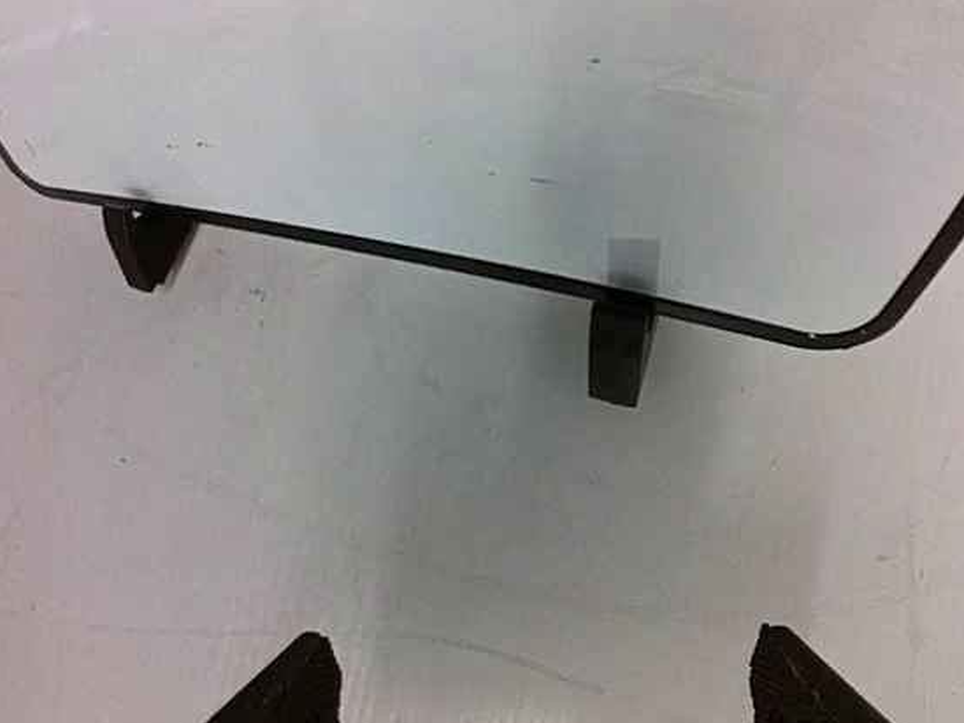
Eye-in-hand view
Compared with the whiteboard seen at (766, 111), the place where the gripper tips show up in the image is lower.
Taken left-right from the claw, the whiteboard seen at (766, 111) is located 36 mm right.
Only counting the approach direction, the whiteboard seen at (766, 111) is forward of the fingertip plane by 42 mm.
